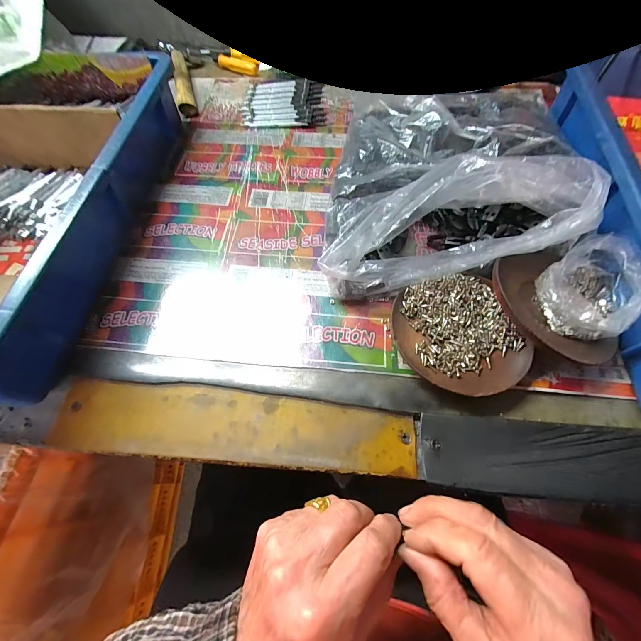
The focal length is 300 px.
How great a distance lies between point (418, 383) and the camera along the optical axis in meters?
0.250

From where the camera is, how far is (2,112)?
0.317 meters

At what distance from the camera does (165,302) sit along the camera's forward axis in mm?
295

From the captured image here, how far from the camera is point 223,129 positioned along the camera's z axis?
418mm

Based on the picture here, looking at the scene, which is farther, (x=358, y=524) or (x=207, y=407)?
(x=207, y=407)

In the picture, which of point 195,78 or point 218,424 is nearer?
point 218,424

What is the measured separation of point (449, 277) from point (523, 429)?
137 millimetres

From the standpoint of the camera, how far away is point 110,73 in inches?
14.43

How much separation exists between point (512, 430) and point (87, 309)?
1.300 ft

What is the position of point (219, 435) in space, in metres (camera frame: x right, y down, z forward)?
(-0.080, 0.091, 0.238)

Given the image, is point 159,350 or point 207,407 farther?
point 159,350

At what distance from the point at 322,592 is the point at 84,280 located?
0.315m

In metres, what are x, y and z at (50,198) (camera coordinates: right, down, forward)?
(-0.295, -0.134, 0.328)

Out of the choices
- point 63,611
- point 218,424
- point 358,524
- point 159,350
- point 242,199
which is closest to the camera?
point 358,524

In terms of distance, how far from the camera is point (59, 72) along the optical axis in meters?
0.373

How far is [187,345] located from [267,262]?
0.115 m

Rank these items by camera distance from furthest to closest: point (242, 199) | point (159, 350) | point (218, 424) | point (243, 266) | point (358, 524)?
point (242, 199) → point (243, 266) → point (159, 350) → point (218, 424) → point (358, 524)

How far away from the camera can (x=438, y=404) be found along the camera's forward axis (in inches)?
9.66

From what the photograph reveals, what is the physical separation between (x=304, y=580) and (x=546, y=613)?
10.8 centimetres

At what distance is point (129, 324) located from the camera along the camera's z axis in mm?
285

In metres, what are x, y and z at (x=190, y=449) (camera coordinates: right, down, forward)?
(-0.102, 0.101, 0.235)

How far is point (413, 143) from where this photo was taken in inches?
14.18

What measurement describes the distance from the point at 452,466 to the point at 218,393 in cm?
19.1
